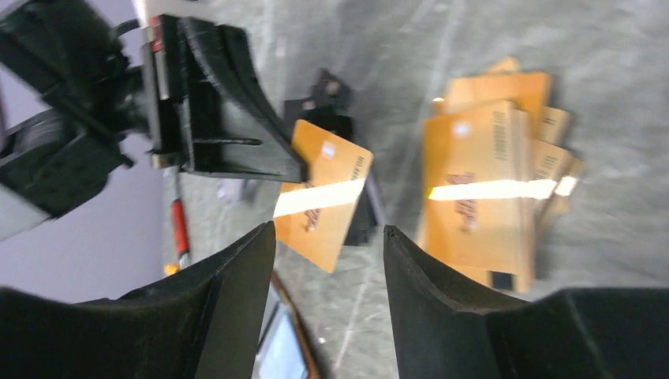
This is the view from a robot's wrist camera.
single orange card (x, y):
(323, 201)
